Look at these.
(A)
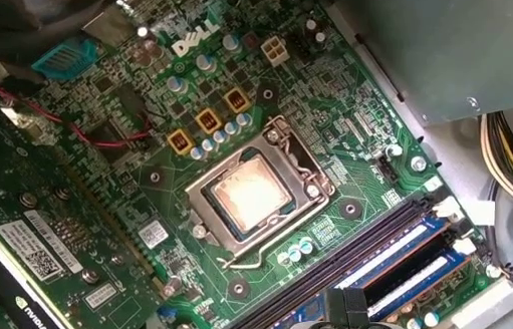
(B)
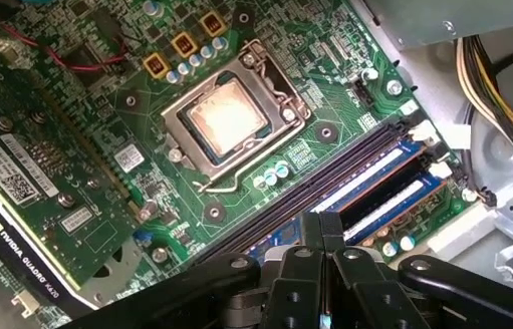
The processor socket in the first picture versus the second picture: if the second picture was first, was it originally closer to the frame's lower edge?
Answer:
No.
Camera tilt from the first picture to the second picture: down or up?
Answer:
Down.
